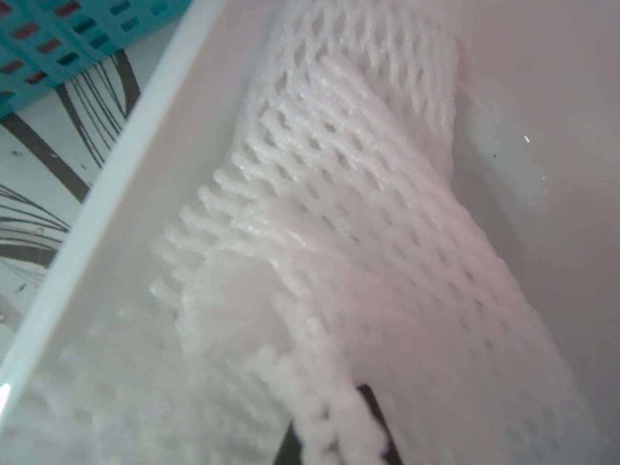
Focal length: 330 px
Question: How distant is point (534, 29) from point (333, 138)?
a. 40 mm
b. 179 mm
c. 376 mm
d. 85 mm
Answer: d. 85 mm

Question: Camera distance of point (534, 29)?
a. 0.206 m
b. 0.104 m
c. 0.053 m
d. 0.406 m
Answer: b. 0.104 m

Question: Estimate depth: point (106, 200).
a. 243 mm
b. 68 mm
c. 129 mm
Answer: b. 68 mm

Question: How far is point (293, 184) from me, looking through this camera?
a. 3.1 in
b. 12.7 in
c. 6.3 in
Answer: a. 3.1 in

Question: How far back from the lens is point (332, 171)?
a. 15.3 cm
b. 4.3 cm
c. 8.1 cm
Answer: c. 8.1 cm

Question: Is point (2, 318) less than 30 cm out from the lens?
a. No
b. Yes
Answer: b. Yes

